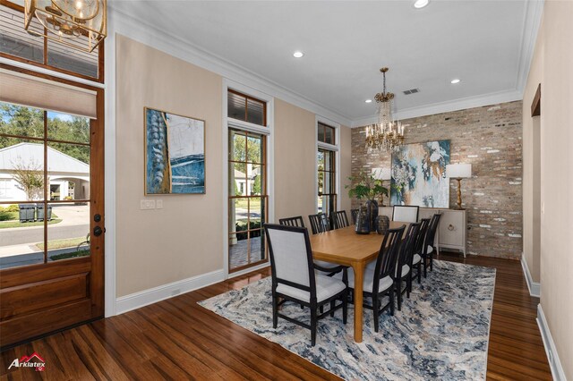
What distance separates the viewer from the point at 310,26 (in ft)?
10.3

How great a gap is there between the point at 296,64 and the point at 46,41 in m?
2.86

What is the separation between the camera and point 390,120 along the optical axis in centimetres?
413

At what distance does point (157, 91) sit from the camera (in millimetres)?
3291

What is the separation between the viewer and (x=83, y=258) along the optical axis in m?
2.74

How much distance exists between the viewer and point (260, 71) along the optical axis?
4.31m

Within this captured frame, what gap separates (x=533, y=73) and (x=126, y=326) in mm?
5541

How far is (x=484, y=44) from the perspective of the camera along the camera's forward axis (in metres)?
3.47

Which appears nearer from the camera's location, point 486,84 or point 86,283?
point 86,283

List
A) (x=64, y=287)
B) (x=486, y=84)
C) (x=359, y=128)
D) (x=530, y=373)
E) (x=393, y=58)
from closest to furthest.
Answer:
(x=530, y=373) < (x=64, y=287) < (x=393, y=58) < (x=486, y=84) < (x=359, y=128)

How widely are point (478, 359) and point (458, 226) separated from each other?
3.73m

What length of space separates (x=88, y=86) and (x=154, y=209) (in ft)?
4.66

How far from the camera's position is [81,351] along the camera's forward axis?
7.45ft

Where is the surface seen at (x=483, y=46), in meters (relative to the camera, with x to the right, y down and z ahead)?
(2.49, -1.83, 3.52)

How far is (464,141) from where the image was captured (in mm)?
5629

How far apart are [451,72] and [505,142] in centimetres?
202

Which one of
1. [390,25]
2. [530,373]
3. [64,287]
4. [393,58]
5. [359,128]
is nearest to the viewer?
[530,373]

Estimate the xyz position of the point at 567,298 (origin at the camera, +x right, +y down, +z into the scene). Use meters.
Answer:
(1.73, 0.67, 1.71)

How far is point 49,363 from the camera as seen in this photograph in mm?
2115

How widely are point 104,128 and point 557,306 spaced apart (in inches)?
165

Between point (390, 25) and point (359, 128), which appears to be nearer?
point (390, 25)

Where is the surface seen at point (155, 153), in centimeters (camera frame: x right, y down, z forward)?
(-153, -43, 325)

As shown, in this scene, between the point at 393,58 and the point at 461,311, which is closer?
the point at 461,311
